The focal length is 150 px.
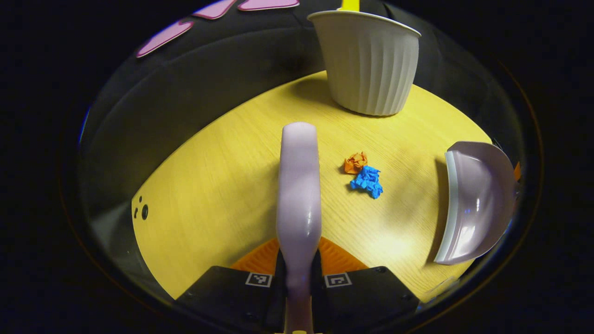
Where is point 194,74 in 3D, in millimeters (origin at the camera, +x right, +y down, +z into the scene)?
(-195, -207, 174)

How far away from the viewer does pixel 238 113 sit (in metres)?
0.28

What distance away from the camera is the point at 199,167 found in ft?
0.73

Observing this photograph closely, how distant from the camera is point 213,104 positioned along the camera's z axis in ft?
0.84

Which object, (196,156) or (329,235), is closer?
(329,235)

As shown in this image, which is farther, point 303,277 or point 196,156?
point 196,156

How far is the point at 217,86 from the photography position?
23.1cm

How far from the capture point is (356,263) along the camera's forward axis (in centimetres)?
8.1

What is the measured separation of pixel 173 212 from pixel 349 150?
0.31 metres

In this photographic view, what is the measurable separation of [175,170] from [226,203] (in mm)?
170

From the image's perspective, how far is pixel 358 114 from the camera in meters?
0.23

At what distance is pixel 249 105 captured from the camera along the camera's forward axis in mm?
291

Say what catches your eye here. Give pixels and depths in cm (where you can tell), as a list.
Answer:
- broom [299,185]
- bin [368,60]
- desk [209,195]: 19.2 cm

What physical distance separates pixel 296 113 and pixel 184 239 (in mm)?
309

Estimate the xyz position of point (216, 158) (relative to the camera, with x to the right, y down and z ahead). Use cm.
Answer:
(-13.7, -2.2, 22.7)

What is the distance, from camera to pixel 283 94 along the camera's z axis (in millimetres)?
293

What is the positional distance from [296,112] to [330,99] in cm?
8.1
